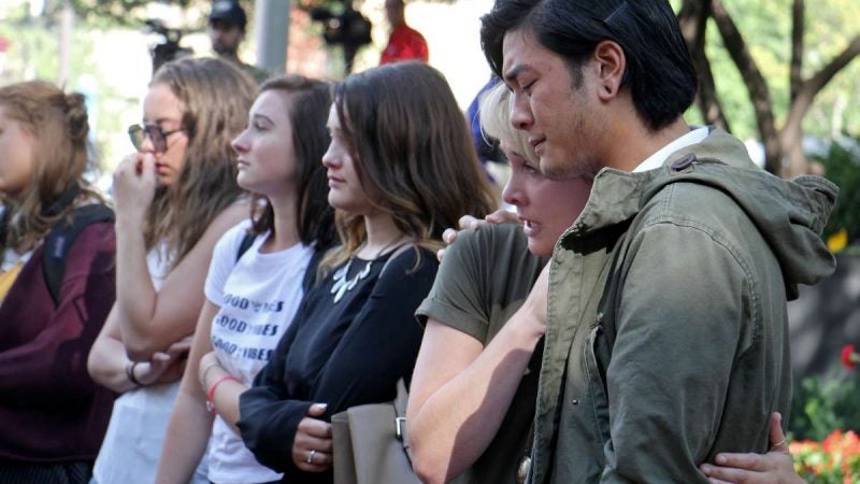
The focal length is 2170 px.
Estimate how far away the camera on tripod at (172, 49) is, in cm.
1246.1
